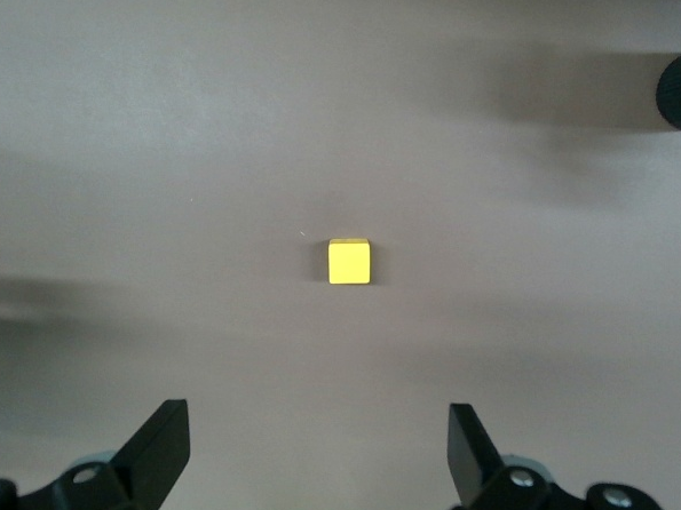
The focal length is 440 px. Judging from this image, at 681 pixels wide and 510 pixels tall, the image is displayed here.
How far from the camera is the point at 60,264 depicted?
0.597m

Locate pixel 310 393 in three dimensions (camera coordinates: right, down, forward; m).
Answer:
(-0.041, 0.195, 0.621)

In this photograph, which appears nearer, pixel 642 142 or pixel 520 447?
pixel 642 142

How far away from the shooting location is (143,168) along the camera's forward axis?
574mm

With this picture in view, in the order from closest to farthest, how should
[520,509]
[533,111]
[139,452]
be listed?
[520,509] < [139,452] < [533,111]

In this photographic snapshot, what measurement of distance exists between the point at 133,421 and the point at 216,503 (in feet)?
0.567

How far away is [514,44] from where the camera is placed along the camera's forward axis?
1.769 feet

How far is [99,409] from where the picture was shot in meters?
0.631

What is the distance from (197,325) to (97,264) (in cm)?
15.4

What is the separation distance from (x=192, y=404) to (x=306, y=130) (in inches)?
16.07

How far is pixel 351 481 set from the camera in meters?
0.643

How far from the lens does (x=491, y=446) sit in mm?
119

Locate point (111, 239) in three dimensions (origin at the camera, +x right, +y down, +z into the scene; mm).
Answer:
(-302, -21, 590)

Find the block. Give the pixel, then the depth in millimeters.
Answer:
(349, 262), 539 millimeters

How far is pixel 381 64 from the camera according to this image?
54.7 cm

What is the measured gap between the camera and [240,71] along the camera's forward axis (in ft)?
1.809

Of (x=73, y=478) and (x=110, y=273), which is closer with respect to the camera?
(x=73, y=478)

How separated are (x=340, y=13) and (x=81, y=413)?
2.111ft
